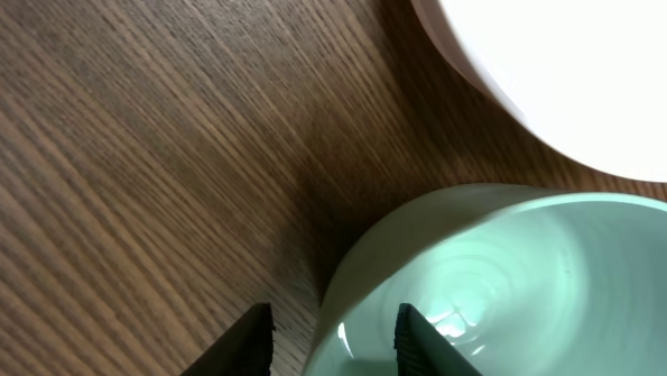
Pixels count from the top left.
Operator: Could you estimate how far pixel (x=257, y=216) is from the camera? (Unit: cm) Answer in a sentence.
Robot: In camera coordinates, pixel (x=257, y=216) has a depth of 12 cm.
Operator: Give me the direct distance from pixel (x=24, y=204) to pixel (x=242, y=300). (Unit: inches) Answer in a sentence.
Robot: The real-world distance between pixel (x=24, y=204) and pixel (x=242, y=300) is approximately 3 in.
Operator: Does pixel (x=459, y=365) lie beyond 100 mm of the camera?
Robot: no
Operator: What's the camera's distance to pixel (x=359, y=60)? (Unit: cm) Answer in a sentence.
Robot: The estimated depth of pixel (x=359, y=60) from the camera is 10 cm.
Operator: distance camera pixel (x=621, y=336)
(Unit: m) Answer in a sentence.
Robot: The estimated depth of pixel (x=621, y=336) from the camera is 0.12 m.
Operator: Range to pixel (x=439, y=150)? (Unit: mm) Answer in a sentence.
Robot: Relative to the camera, pixel (x=439, y=150) sits at a depth of 114 mm.
